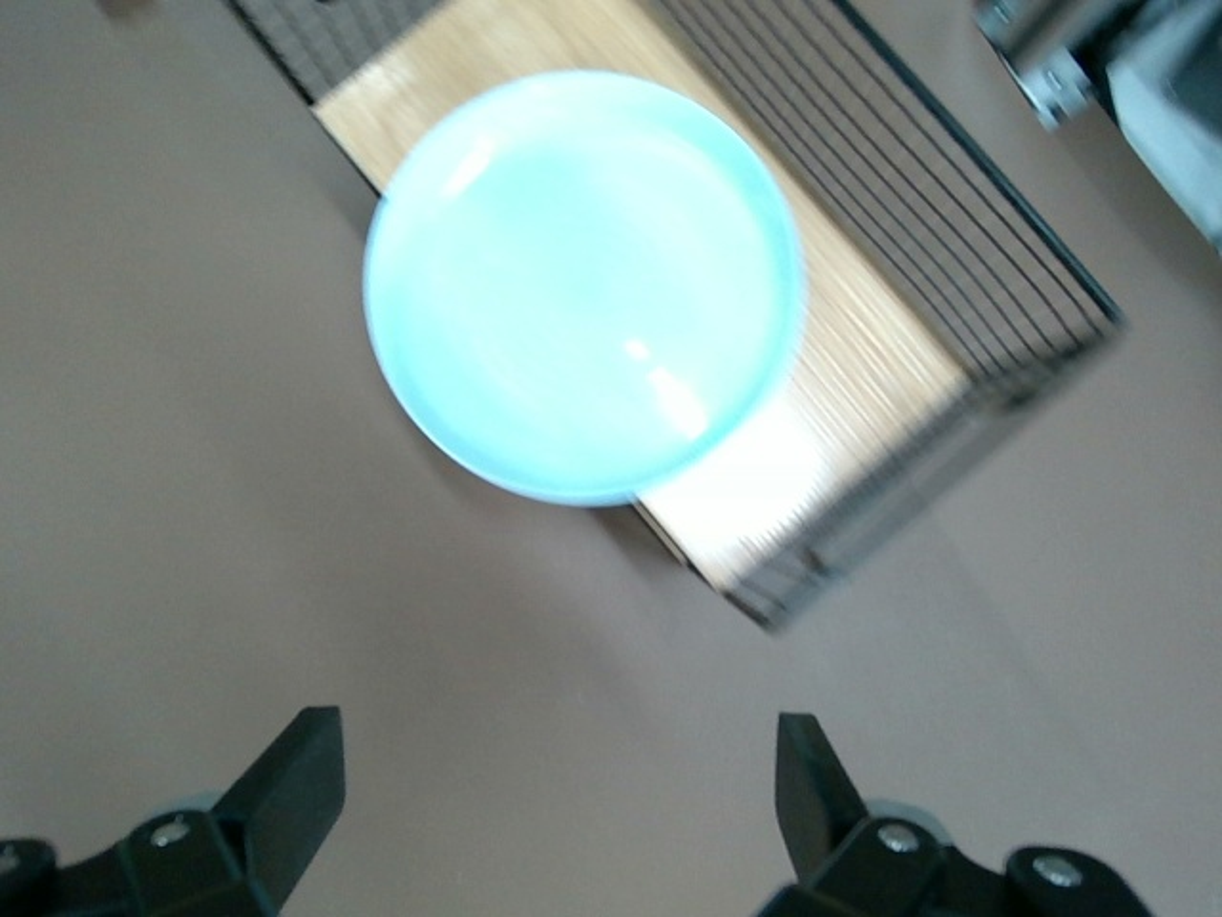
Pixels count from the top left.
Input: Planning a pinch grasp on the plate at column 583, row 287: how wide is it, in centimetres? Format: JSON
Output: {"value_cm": 18.5}
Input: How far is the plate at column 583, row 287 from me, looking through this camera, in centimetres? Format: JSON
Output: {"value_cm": 32.9}
